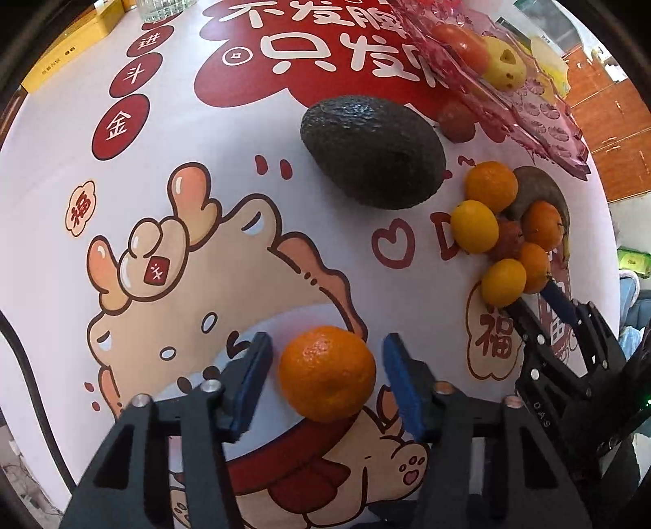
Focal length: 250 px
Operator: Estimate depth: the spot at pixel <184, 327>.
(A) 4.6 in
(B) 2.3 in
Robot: (A) 4.6 in
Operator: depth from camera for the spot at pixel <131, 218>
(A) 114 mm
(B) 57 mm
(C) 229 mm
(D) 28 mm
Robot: (A) 114 mm
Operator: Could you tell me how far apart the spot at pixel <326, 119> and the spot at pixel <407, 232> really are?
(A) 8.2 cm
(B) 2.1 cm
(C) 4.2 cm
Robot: (A) 8.2 cm
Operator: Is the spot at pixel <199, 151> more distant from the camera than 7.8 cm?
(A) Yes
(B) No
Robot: (A) Yes
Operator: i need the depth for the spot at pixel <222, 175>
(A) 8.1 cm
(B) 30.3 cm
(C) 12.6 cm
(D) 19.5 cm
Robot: (C) 12.6 cm
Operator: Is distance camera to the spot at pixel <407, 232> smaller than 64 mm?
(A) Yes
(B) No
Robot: (B) No
